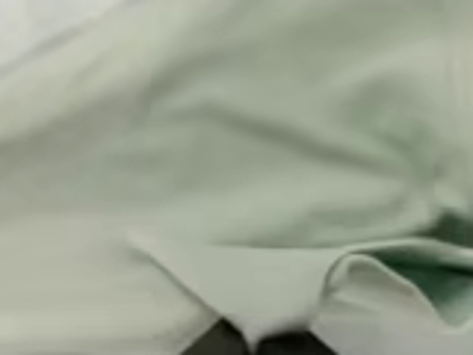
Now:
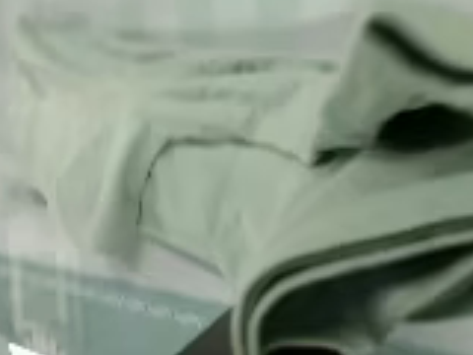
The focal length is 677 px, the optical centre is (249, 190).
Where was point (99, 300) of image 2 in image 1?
out of view
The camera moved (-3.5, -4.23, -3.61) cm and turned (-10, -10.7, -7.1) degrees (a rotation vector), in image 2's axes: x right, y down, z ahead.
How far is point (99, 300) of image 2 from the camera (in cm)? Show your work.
Same point in image 1: out of view, so can't triangulate
Depth by eye: about 60.8 cm
